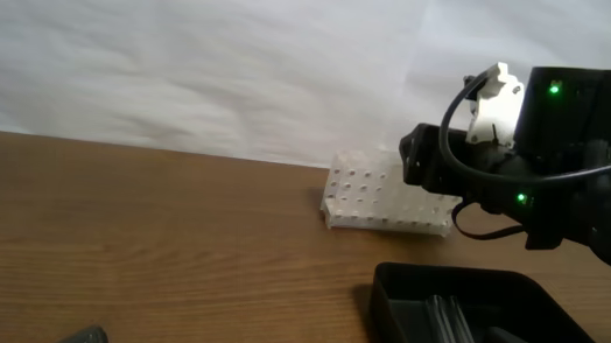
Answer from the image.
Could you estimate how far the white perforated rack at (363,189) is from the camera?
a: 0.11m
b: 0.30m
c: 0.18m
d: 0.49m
d
